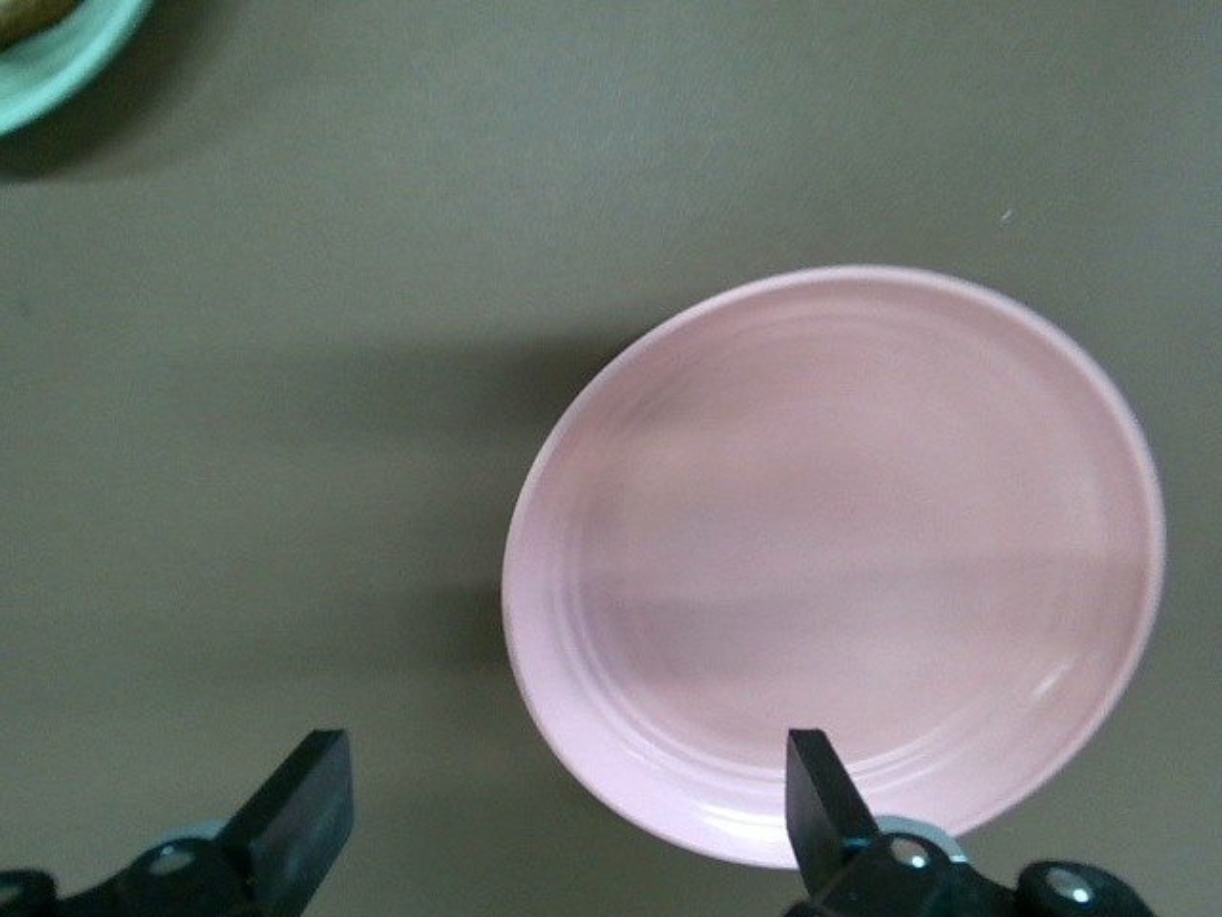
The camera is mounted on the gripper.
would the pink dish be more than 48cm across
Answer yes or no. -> no
